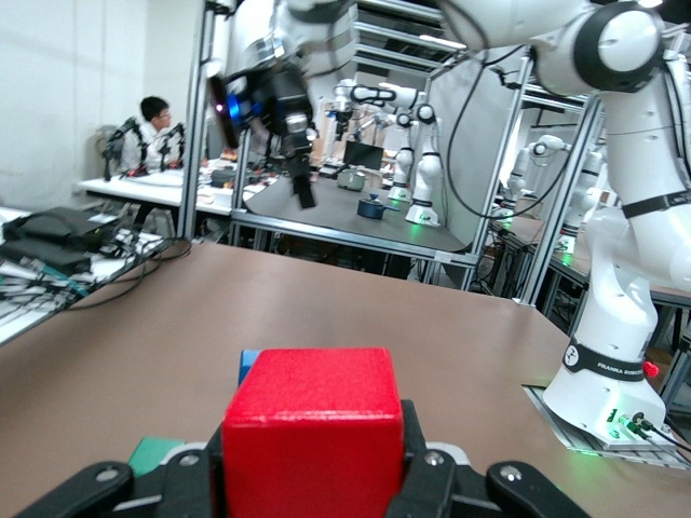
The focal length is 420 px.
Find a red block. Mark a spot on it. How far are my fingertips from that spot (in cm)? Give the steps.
Where the fingertips would meet: pixel (322, 421), depth ≈ 16.4 cm
Red block: pixel (313, 423), depth ≈ 11.5 cm
Ahead = object depth - fingertip depth = 11.5 - 16.4 = -4.9 cm
Right of the fingertips ≈ 0.1 cm
Down from the fingertips ≈ -1.8 cm
Straight-line distance = sqrt(ahead^2 + right^2 + down^2) = sqrt((-4.9)^2 + 0.1^2 + (-1.8)^2) = 5.2 cm
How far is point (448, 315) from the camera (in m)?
1.19
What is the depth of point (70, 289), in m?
0.88
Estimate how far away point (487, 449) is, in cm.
65.0
